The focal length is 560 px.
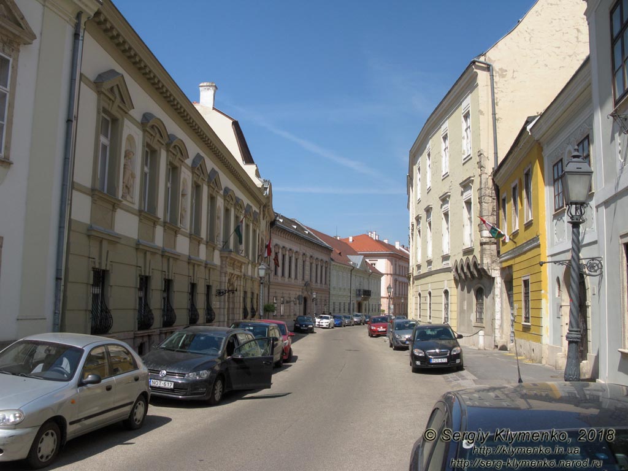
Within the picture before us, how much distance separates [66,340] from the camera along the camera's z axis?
806 cm

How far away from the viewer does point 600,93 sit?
11.1 meters

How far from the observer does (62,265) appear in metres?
12.4

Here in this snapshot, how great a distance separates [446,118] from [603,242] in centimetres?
2286

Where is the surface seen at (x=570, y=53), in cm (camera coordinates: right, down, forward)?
(1254, -888, 2739)

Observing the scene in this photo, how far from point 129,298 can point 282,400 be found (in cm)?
671

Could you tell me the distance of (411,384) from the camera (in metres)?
15.2

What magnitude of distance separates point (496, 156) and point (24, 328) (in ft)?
69.8

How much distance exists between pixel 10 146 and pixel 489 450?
11.0 m

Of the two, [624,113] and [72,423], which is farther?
[624,113]

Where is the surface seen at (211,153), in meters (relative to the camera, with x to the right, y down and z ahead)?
(-4.81, -3.86, 26.27)

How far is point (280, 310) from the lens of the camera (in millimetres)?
52031

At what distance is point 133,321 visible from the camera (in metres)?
16.7

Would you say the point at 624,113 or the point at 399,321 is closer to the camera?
the point at 624,113

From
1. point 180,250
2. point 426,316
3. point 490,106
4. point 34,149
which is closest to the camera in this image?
point 34,149

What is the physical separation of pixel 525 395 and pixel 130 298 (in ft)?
48.0

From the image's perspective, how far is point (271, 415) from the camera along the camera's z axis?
1018cm

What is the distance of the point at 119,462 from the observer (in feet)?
21.9

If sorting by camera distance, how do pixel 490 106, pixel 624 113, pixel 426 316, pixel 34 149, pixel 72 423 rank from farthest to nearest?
pixel 426 316 > pixel 490 106 > pixel 34 149 > pixel 624 113 > pixel 72 423

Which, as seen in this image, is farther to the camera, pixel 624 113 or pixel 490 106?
pixel 490 106

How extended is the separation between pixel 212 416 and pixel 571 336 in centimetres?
615

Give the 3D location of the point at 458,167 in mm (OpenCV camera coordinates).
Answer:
(7768, -3678, 30156)

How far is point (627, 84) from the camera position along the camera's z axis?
32.1ft
